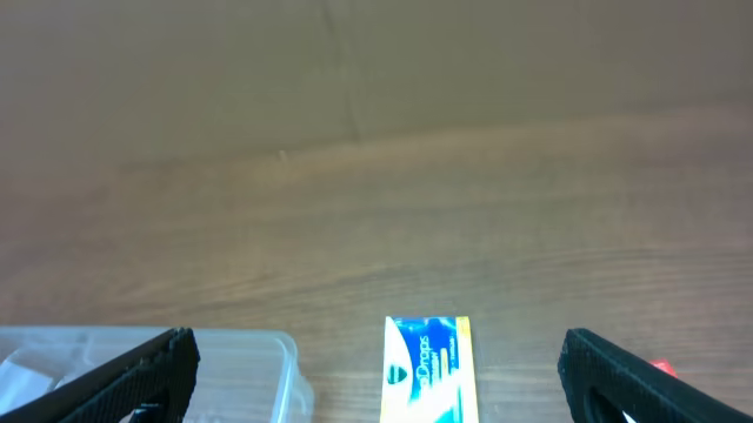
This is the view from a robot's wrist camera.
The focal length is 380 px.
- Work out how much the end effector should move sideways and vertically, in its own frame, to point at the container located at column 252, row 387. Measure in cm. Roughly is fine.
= 12 left; 25 down
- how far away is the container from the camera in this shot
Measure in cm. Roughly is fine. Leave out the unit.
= 38
